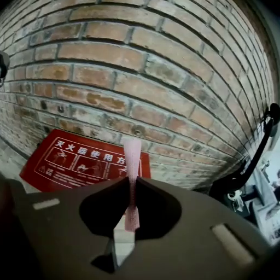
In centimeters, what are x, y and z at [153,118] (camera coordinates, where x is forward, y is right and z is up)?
(24.4, 4.1, 6.5)

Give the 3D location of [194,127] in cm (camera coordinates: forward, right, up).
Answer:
(27.2, 19.8, 4.4)

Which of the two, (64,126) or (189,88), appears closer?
(189,88)

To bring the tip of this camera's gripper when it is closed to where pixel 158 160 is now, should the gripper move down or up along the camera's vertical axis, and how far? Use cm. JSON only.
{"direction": "down", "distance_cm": 4.1}

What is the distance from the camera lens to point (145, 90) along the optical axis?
194 millimetres

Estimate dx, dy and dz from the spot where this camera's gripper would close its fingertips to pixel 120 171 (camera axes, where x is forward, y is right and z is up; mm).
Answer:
(106, -38, -36)

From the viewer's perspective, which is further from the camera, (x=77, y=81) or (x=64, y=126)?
(x=64, y=126)

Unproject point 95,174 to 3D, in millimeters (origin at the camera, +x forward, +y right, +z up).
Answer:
(180, -109, -87)

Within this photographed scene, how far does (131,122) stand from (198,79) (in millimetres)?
235

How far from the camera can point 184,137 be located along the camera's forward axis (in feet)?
0.980

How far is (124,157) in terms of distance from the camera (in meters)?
0.251

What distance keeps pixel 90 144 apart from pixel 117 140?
9.1 cm

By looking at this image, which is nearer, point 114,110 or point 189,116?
point 114,110

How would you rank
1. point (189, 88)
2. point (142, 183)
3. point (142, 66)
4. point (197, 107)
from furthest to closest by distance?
point (197, 107) > point (189, 88) > point (142, 66) > point (142, 183)

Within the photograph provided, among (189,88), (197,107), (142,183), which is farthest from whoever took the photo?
(197,107)

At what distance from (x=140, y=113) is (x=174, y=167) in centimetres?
35.1

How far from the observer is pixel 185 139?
0.304 meters

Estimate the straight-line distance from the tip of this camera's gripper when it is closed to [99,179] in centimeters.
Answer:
11.8

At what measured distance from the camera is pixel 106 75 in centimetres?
16.2

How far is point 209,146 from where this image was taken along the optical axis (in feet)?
1.127

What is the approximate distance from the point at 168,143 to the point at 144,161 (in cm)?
11.8

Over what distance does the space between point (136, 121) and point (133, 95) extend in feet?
0.249

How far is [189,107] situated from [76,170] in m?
0.360

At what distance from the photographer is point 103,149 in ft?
0.785

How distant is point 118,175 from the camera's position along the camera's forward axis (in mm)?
203

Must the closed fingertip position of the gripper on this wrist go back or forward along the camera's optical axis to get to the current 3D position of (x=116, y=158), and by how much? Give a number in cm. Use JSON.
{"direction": "forward", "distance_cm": 12.9}

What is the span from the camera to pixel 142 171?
0.242m
